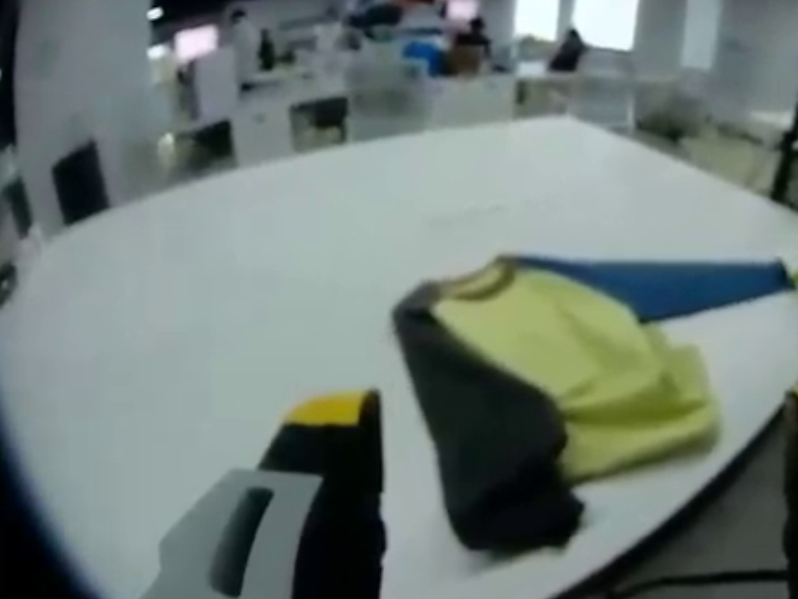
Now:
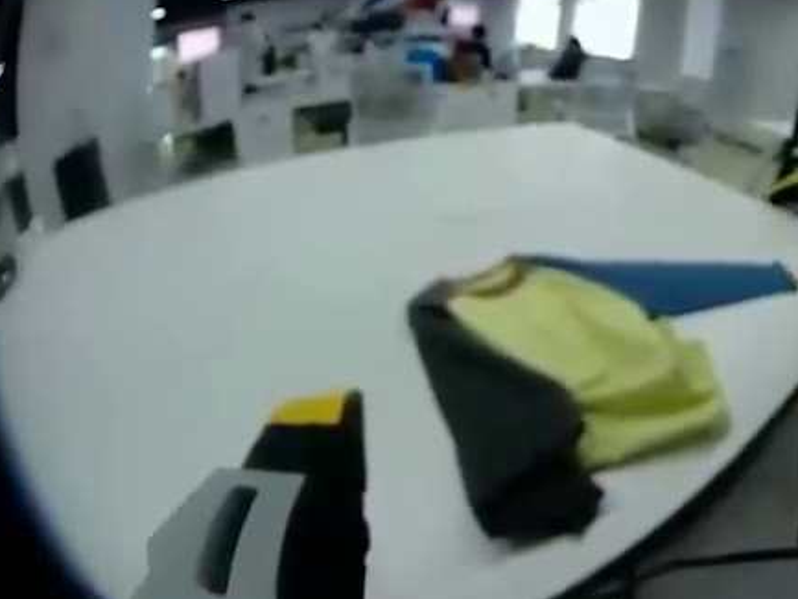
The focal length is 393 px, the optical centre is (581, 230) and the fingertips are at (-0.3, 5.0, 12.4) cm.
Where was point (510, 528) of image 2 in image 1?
[489, 540]
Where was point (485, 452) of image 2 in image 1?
[467, 462]
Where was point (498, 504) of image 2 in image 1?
[479, 516]
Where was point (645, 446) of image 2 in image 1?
[631, 458]
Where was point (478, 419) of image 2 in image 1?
[460, 428]
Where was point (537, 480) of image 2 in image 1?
[518, 492]
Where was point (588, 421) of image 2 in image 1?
[572, 431]
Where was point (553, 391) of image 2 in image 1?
[538, 400]
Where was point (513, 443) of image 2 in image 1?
[494, 453]
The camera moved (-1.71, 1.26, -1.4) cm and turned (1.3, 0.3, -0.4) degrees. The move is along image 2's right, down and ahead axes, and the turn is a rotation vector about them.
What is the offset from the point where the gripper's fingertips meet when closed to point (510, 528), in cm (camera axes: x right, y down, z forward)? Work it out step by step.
In image 1: (489, 540)
Lens distortion: too large to triangulate
Depth by eye ≈ 21.4 cm
Right of the camera ≈ -5.0 cm
Down from the camera ≈ 20.9 cm
From the fingertips = (right, down, depth) - fingertips = (-5.0, 20.9, 21.4) - (-0.3, 5.0, 12.4) = (-4.7, 15.9, 9.0) cm
Between the fingers? no
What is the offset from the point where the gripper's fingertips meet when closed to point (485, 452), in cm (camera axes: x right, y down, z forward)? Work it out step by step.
In image 1: (467, 462)
Lens distortion: too large to triangulate
Depth by eye ≈ 26.8 cm
Right of the camera ≈ -7.6 cm
Down from the camera ≈ 17.5 cm
From the fingertips = (right, down, depth) - fingertips = (-7.6, 17.5, 26.8) - (-0.3, 5.0, 12.4) = (-7.3, 12.5, 14.4) cm
Between the fingers? no
